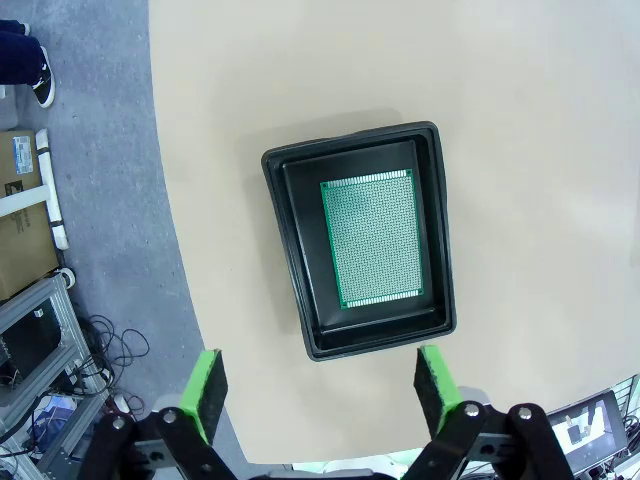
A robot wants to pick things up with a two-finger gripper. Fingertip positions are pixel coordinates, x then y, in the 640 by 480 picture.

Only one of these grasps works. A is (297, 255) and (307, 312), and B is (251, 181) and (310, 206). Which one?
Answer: B

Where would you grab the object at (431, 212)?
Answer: [[416, 233], [451, 227]]

